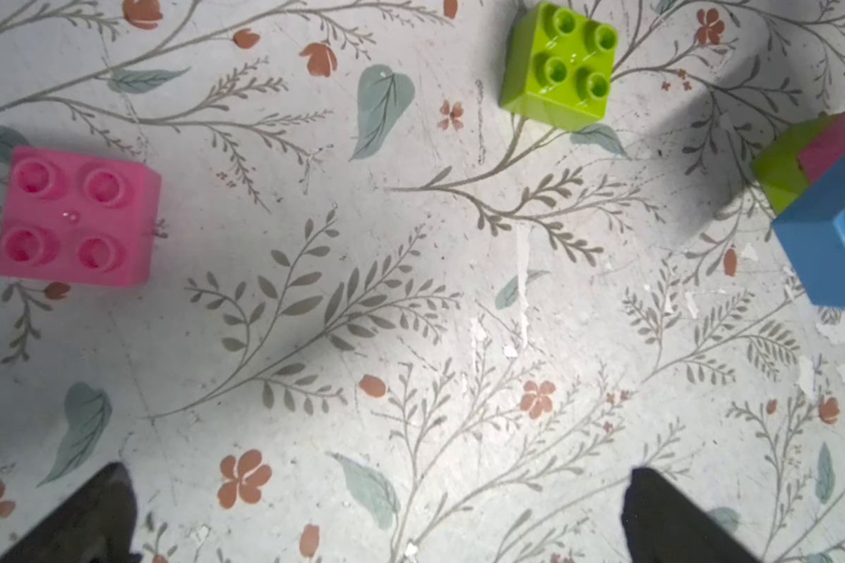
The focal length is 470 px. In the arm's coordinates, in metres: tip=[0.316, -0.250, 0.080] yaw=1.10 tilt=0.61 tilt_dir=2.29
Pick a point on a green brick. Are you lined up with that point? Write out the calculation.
Green brick: at (561, 64)
Going straight down, the gripper lands at: (346, 406)
Gap right in the picture ≈ 0.066 m
Gap up in the picture ≈ 0.106 m
Picture right, in the arm's axes = (cos(yaw), sin(yaw)) = (cos(1.10), sin(1.10)) = (0.454, 0.891)
Picture up, in the arm's axes = (-sin(yaw), cos(yaw)) = (-0.891, 0.454)
Move = gap right * picture right + gap up * picture up = 0.066 * (0.454, 0.891) + 0.106 * (-0.891, 0.454) = (-0.064, 0.107) m
Goal = tip + move = (0.316, -0.250) + (-0.064, 0.107) = (0.252, -0.143) m
Length of the move = sqrt((-0.064)^2 + 0.107^2) = 0.125 m
Lined up (within 0.02 m)? 0.125 >= 0.02, so no
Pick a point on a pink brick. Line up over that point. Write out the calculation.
Pink brick: at (76, 215)
Going straight down, the gripper lands at: (346, 406)
Gap right in the picture ≈ -0.076 m
Gap up in the picture ≈ 0.056 m
Picture right, in the arm's axes = (cos(yaw), sin(yaw)) = (cos(1.10), sin(1.10)) = (0.454, 0.891)
Picture up, in the arm's axes = (-sin(yaw), cos(yaw)) = (-0.891, 0.454)
Move = gap right * picture right + gap up * picture up = -0.076 * (0.454, 0.891) + 0.056 * (-0.891, 0.454) = (-0.084, -0.042) m
Goal = tip + move = (0.316, -0.250) + (-0.084, -0.042) = (0.232, -0.292) m
Length of the move = sqrt((-0.084)^2 + (-0.042)^2) = 0.094 m
Lined up before the move (within 0.02 m)? 0.094 >= 0.02, so no
